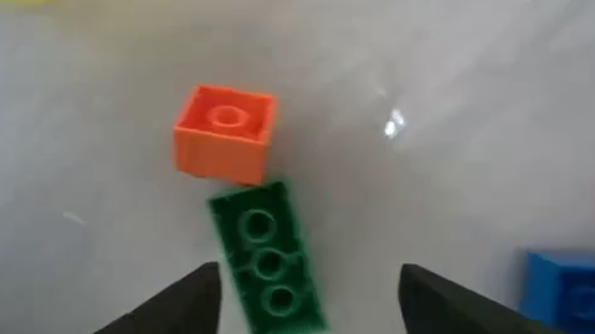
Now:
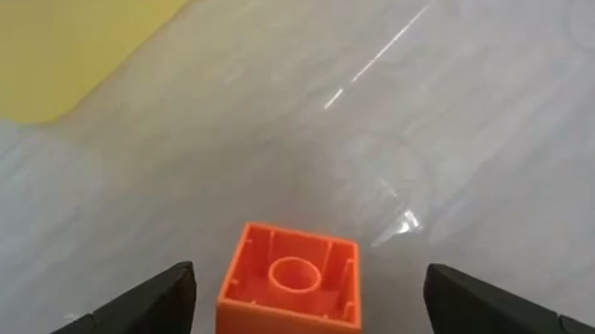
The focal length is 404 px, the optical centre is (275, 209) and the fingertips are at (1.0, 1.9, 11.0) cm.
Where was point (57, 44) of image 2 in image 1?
out of view
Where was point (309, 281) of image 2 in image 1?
[238, 120]
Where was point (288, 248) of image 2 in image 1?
[226, 100]
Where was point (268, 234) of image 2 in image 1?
[215, 89]
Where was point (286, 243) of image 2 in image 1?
[225, 97]
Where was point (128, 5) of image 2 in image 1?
out of view
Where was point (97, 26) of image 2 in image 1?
out of view
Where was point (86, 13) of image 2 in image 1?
out of view
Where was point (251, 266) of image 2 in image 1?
[198, 110]
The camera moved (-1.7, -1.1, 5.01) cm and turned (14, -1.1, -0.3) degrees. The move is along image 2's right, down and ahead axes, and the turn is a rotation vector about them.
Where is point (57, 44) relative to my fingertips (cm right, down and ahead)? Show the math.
Same point in image 1: out of view, so can't triangulate
Estimated depth ≈ 10.7 cm
Right of the camera = (x - centre x) × depth / focal length = (57 - 275) × 10.7 / 404 = -5.8 cm
Down from the camera = (y - centre y) × depth / focal length = (44 - 209) × 10.7 / 404 = -4.4 cm
From the fingertips = (right, down, depth) - fingertips = (-5.8, -4.4, 10.7) - (1.0, 1.9, 11.0) = (-6.8, -6.3, -0.3) cm
Would the fingertips close on that exact spot? no
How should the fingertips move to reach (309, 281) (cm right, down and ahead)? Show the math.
Same point in image 1: (238, 120)
Lens distortion: small
With the camera's turn undone = (238, 120) rotated by (-14, 1.1, 0.3) degrees = (247, 220)
Disparity in x = 247 - 309 = -62 px
Pixels from centre = 247 - 275 = -28 px
Depth = (focal length × move right - pixels from centre × move ahead) / disparity = (404 × (-1.7) - (-28) × 5.01) / (-62) = (-686.8 - (-140.28)) / (-62) = -546.52 / (-62) = 8.8 cm
Right of the camera = (x - centre x) × depth / focal length = (309 - 275) × 8.8 / 404 = 0.7 cm
Down from the camera = (y - centre y) × depth / focal length = (281 - 209) × 8.8 / 404 = 1.6 cm
From the fingertips = (right, down, depth) - fingertips = (0.7, 1.6, 8.8) - (1.0, 1.9, 11.0) = (-0.3, -0.3, -2.2) cm
Would the fingertips close on that exact spot? maybe
